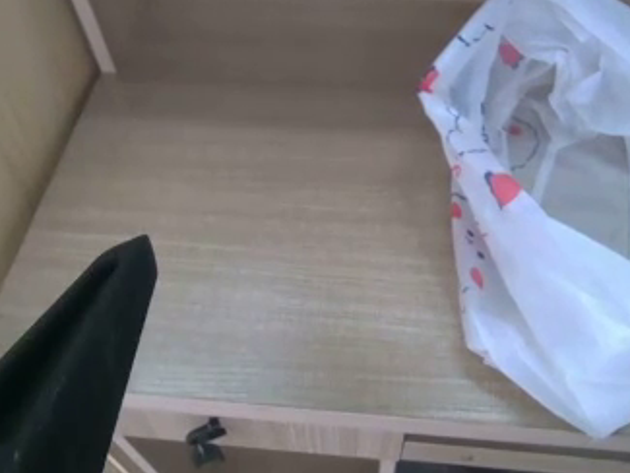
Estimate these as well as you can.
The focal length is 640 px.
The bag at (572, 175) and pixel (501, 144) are 6.7 centimeters apart.
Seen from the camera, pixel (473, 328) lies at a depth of 43.4 centimeters.
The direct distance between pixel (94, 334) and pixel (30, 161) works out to 52.1 centimeters.
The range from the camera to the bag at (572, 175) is 55.4 centimeters.
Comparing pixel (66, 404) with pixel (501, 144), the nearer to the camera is pixel (66, 404).
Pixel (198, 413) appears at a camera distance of 45.7 centimeters.
